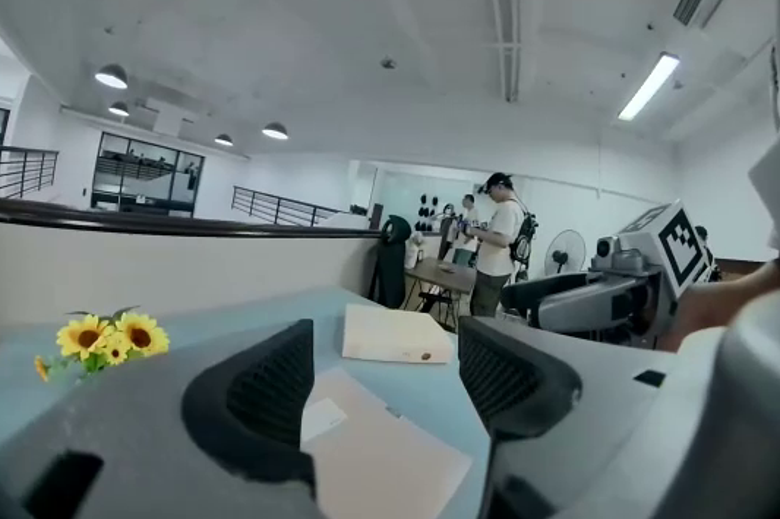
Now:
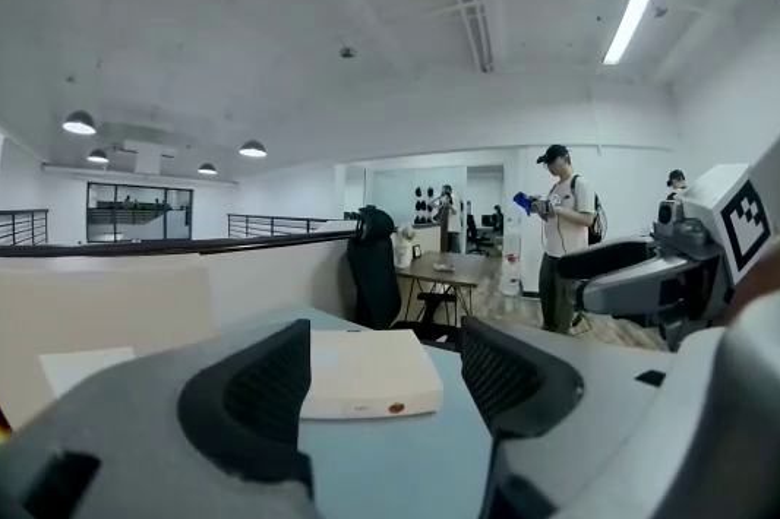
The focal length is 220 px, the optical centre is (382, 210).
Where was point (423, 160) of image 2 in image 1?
[435, 170]
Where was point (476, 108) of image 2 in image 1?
[493, 134]
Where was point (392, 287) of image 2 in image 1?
[401, 283]
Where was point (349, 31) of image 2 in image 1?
[392, 41]
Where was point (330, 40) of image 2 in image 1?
[372, 45]
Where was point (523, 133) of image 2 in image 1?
[532, 165]
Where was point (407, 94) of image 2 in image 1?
[432, 107]
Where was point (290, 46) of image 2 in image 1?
[332, 41]
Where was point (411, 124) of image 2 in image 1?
[431, 137]
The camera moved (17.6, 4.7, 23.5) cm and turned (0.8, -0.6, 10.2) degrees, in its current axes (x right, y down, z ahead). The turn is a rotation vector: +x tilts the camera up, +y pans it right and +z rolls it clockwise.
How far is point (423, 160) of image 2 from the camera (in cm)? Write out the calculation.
In image 1: (435, 170)
Lens distortion: small
Without the rotation = (435, 170) rotated by (-0.8, 0.6, -10.2) degrees = (430, 164)
Disparity in x = 430 - 423 = 7 px, too small to triangulate
Estimated depth ≈ 488.3 cm
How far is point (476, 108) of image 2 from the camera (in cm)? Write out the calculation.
In image 1: (493, 134)
Lens distortion: too large to triangulate
Estimated depth ≈ 303.3 cm
